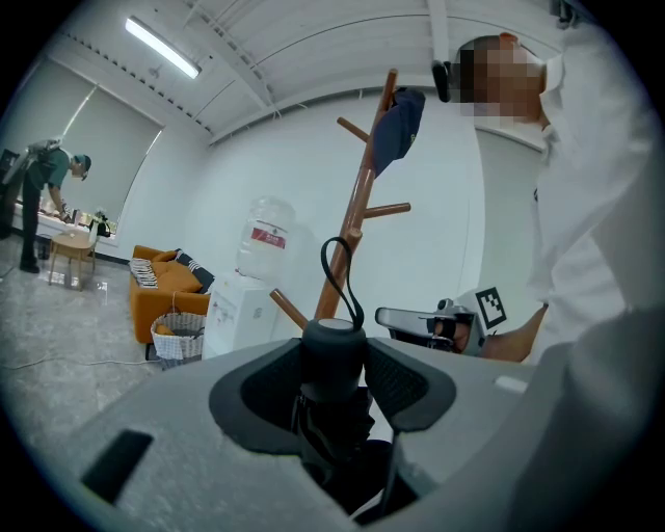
The vector from the peg at column 290, row 309 to the surface at column 202, row 230 has a length of 217.3 centimeters.
Seen from the camera, the peg at column 290, row 309 lies at a depth of 23.5 centimeters.
Comparing how far the surface at column 403, row 349 and the coat stand at column 354, row 214 are from the camera, the nearer is the surface at column 403, row 349.
The camera is separated from the surface at column 309, row 275 by 90.3 centimeters.
